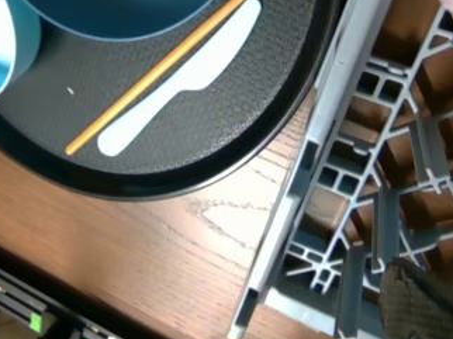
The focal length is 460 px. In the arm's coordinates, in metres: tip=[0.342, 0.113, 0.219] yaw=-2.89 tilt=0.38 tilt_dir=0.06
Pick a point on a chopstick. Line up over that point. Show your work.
Chopstick: at (221, 14)
Spot straight below the gripper: (310, 78)
Offset right in the image ≈ -0.063 m
Offset up in the image ≈ 0.033 m
Image right, in the arm's axes = (cos(yaw), sin(yaw)) = (cos(-2.89), sin(-2.89)) = (-0.969, -0.249)
Image up, in the arm's axes = (-sin(yaw), cos(yaw)) = (0.249, -0.969)
Move = offset right × image right + offset up × image up = -0.063 × (-0.969, -0.249) + 0.033 × (0.249, -0.969) = (0.069, -0.016) m
Goal = tip + move = (0.342, 0.113) + (0.069, -0.016) = (0.411, 0.097) m
Distance to move = √(0.069² + (-0.016)²) = 0.071 m
Lined up before moving (within 0.02 m)? 0.071 ≥ 0.02, so no
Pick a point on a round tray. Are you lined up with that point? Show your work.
Round tray: at (218, 124)
Spot straight below the gripper: (310, 78)
Offset right in the image ≈ -0.063 m
Offset up in the image ≈ -0.046 m
Image right, in the arm's axes = (cos(yaw), sin(yaw)) = (cos(-2.89), sin(-2.89)) = (-0.969, -0.249)
Image up, in the arm's axes = (-sin(yaw), cos(yaw)) = (0.249, -0.969)
Move = offset right × image right + offset up × image up = -0.063 × (-0.969, -0.249) + (-0.046) × (0.249, -0.969) = (0.050, 0.060) m
Goal = tip + move = (0.342, 0.113) + (0.050, 0.060) = (0.392, 0.173) m
Distance to move = √(0.050² + 0.060²) = 0.078 m
Lined up (within 0.02 m)? 0.078 ≥ 0.02, so no
